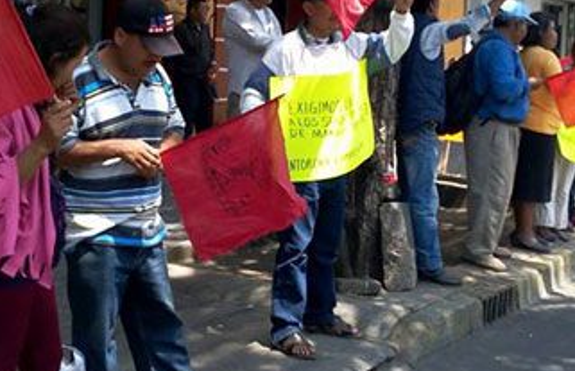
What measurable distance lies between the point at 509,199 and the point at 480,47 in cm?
115

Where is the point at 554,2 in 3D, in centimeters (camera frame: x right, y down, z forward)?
(518, -355, 2042)

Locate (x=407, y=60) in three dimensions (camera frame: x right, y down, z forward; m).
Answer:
(0.76, -0.80, 6.68)

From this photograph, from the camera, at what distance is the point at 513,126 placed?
728cm

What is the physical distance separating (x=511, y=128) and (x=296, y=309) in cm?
271

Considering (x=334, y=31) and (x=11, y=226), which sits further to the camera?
(x=334, y=31)

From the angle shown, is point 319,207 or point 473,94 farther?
point 473,94

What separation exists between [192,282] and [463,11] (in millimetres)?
10888

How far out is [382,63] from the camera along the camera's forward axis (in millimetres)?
5657

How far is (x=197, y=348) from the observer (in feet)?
17.4

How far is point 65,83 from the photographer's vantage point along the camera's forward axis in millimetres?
3328

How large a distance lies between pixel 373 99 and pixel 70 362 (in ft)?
10.4

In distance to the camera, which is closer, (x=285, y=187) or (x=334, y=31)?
(x=285, y=187)

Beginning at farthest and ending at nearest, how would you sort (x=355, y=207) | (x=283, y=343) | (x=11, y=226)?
(x=355, y=207) > (x=283, y=343) > (x=11, y=226)

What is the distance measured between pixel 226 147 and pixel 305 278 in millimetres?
1201

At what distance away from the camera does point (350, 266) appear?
6.52 metres

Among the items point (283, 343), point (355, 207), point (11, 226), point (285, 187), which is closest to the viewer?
point (11, 226)

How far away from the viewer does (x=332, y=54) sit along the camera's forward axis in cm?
537

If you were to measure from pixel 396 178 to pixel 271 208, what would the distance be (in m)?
2.77

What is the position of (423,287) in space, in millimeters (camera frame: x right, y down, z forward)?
(857, 642, 6690)

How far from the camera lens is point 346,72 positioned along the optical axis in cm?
542

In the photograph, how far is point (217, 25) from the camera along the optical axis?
10635mm

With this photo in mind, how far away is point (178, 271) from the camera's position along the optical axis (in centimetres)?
680
